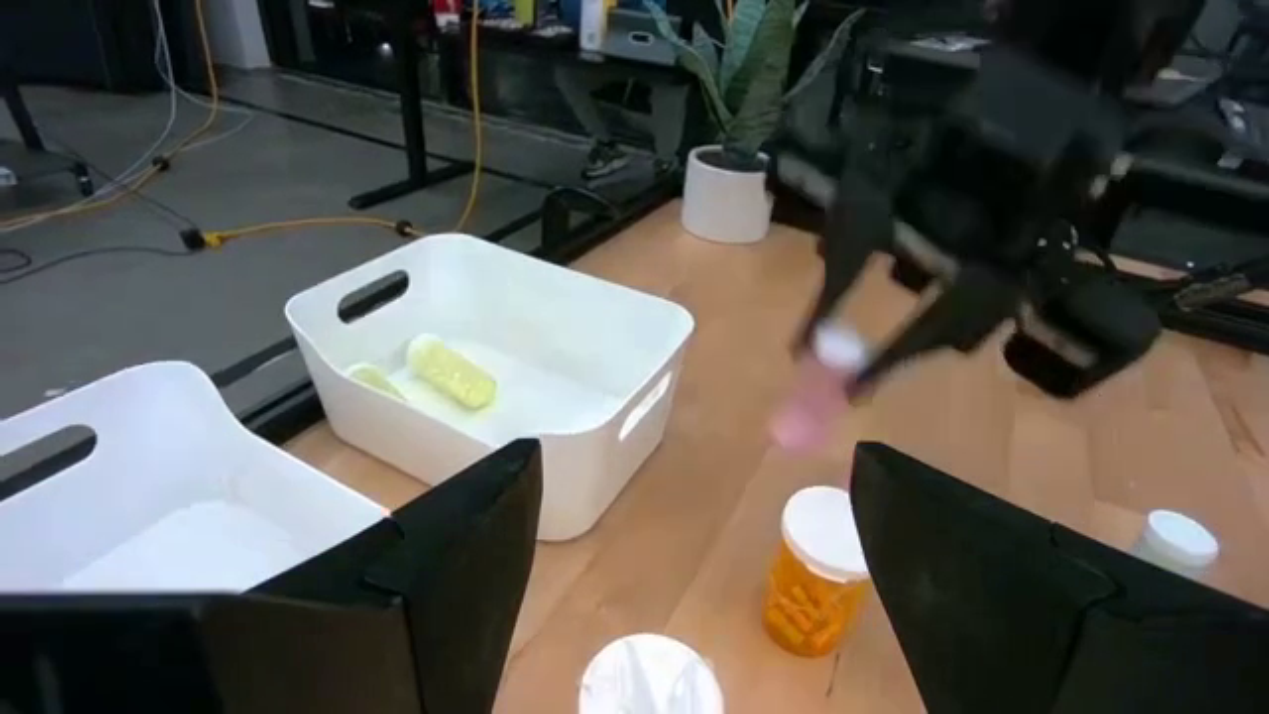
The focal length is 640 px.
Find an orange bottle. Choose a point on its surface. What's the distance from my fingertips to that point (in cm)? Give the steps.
Where the fingertips would meet: pixel (699, 476), depth ≈ 11.0 cm
Orange bottle: pixel (821, 584), depth ≈ 25.4 cm
Forward = object depth − fingertip depth = 25.4 − 11.0 = 14.4 cm
Right of the fingertips ≈ 6.2 cm
Down from the fingertips ≈ 6.8 cm
Straight-line distance = √(forward² + right² + down²) = √(14.4² + 6.2² + 6.8²) = 17.1 cm
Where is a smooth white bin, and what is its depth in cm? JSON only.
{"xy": [579, 340], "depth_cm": 41.6}
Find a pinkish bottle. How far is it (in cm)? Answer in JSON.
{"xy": [835, 357], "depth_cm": 26.4}
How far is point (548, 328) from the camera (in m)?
0.423
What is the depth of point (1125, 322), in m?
0.251
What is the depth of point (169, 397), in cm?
28.8
